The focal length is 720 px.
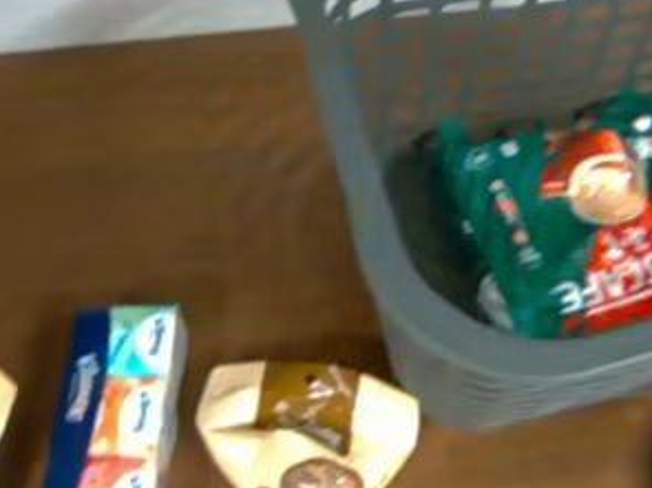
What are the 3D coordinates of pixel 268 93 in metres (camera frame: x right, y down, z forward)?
(-0.056, -0.147, 0.693)

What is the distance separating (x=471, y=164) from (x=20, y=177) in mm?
401

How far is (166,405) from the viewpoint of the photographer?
1.642 feet

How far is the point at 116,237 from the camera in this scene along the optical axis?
616 mm

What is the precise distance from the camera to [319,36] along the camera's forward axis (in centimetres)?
35.0

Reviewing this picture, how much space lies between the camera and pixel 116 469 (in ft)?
1.53

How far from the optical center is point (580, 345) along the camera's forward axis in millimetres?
267

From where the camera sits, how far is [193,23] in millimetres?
721

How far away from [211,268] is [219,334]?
6.0 centimetres

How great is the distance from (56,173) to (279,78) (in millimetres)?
228

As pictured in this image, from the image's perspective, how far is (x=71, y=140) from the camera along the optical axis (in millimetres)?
667

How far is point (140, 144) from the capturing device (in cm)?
66.4

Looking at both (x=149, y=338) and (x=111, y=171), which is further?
(x=111, y=171)

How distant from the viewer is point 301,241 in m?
0.61

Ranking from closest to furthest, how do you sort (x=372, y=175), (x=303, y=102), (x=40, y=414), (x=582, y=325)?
(x=372, y=175), (x=582, y=325), (x=40, y=414), (x=303, y=102)

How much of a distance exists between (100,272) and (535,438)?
0.36m

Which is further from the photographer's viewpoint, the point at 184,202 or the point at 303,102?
the point at 303,102

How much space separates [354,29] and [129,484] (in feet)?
1.06

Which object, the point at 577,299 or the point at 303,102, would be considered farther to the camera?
the point at 303,102

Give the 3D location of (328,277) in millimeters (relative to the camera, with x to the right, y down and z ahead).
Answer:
(2, 26, 595)

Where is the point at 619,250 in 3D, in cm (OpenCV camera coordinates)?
(20.2, 0.4, 49.1)

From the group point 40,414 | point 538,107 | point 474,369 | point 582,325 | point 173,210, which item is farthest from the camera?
point 173,210

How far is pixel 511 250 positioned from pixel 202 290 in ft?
0.82
